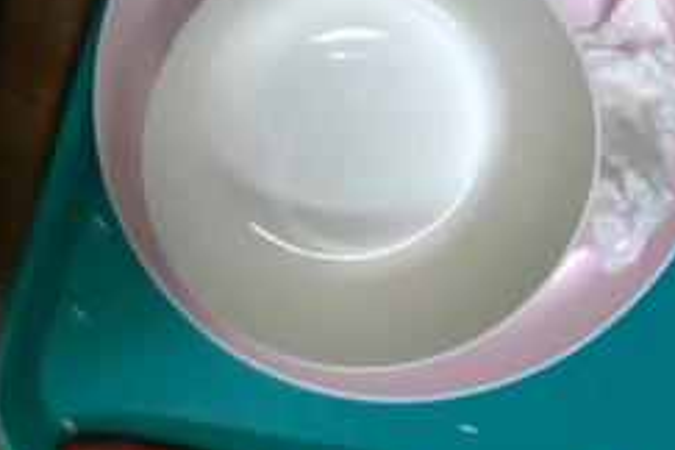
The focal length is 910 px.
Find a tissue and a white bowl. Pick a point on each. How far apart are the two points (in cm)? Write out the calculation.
Tissue: pixel (634, 54), depth ~ 26.6 cm
White bowl: pixel (376, 118), depth ~ 27.7 cm
Offset across the image ~ 7.7 cm
Depth offset = 27.7 - 26.6 = 1.1 cm
Total distance = sqrt(offset across the image**2 + depth offset**2) = sqrt(7.7**2 + 1.1**2) = 7.8 cm
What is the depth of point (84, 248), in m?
0.290
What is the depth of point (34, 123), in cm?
28.1
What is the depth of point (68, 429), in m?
0.305
